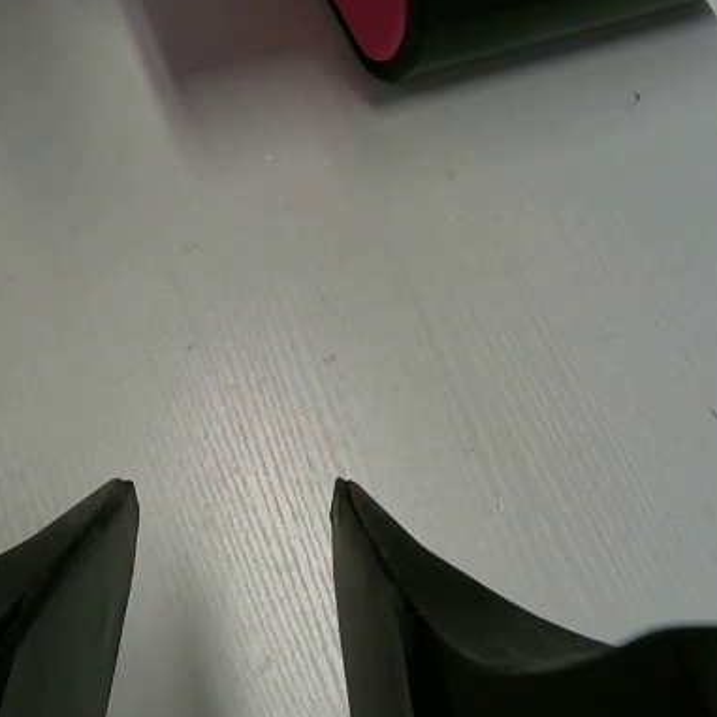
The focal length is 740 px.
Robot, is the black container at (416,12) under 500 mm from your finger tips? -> Yes.
